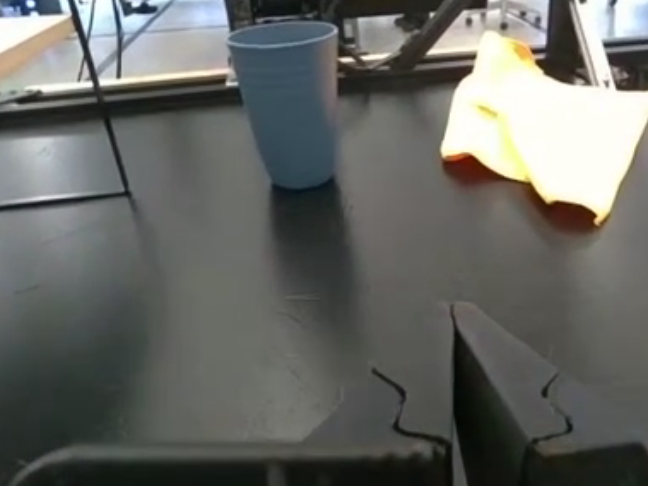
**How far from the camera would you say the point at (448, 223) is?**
That's 0.402m.

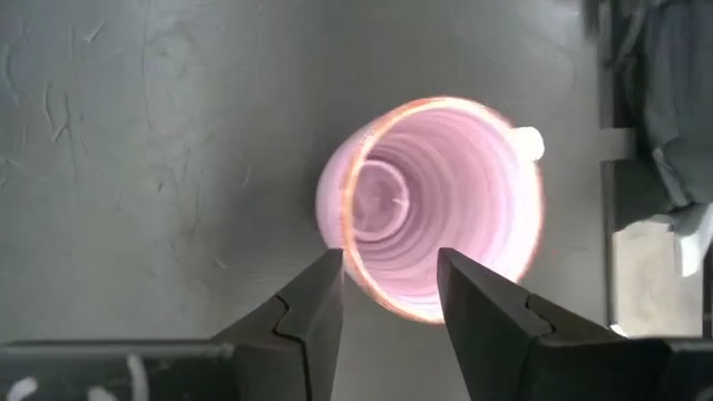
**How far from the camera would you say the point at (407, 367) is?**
That's 0.259m.

